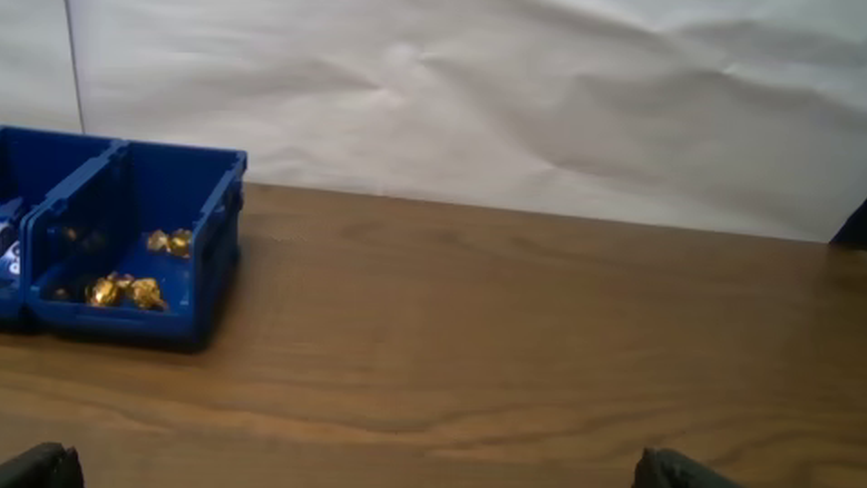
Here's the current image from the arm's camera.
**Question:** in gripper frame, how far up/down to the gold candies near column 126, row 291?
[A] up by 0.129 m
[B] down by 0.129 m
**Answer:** B

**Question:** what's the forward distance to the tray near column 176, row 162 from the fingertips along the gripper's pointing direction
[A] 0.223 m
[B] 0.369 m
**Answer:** B

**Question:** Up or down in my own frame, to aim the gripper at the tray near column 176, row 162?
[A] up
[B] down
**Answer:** B

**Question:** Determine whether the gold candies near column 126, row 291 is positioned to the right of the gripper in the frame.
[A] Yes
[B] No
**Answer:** B

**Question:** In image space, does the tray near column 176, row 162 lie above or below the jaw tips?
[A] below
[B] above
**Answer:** B

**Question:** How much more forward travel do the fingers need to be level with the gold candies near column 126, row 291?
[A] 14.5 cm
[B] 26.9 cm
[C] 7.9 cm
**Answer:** B

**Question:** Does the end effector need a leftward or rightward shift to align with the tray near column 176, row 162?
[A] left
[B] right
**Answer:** A

